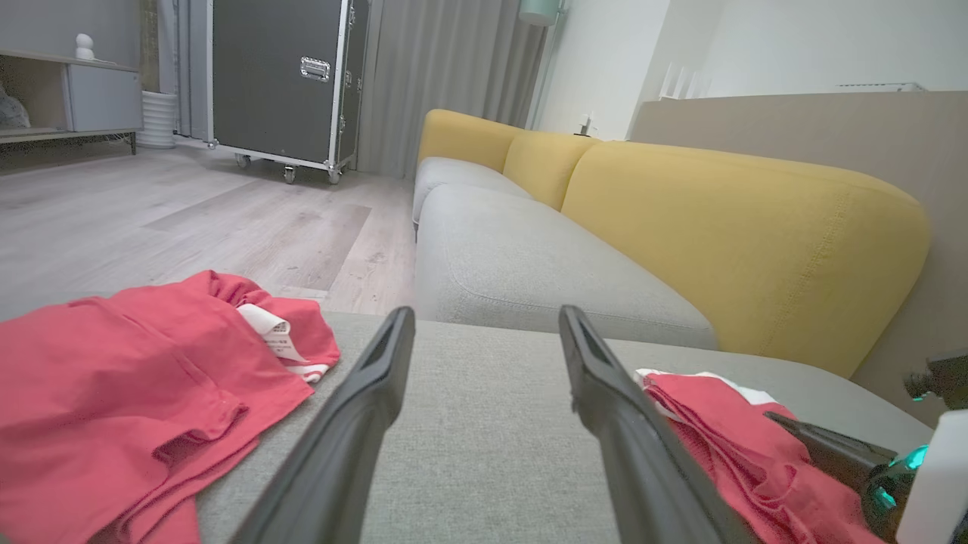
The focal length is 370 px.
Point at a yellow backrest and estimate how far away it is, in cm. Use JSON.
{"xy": [784, 240], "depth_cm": 67.6}
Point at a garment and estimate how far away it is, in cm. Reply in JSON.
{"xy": [146, 386], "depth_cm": 19.5}
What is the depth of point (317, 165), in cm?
228.0
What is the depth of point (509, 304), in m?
0.615
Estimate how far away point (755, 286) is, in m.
0.714
